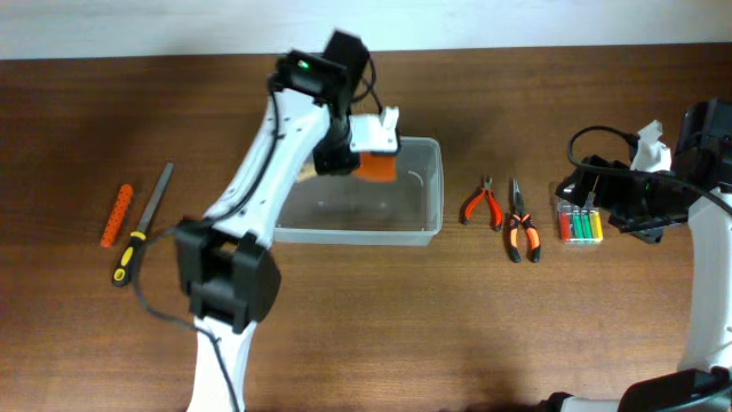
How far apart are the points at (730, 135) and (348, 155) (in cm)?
46.0
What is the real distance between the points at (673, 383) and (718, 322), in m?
0.064
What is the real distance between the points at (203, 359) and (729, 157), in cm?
58.9
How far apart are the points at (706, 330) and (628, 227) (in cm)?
25.1
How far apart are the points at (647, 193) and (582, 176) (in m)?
0.080
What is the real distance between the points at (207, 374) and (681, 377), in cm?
48.4
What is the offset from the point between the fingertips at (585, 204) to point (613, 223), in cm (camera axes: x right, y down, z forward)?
4.1, 2.8, -0.1
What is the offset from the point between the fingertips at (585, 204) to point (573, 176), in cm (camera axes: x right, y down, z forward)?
-3.5, -3.7, -4.7
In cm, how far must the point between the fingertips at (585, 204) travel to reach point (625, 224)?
9.4
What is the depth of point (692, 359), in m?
0.433
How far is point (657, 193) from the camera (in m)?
0.601
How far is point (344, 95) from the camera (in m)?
0.613
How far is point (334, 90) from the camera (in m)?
0.586
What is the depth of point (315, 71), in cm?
59.0
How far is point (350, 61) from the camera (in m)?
0.669
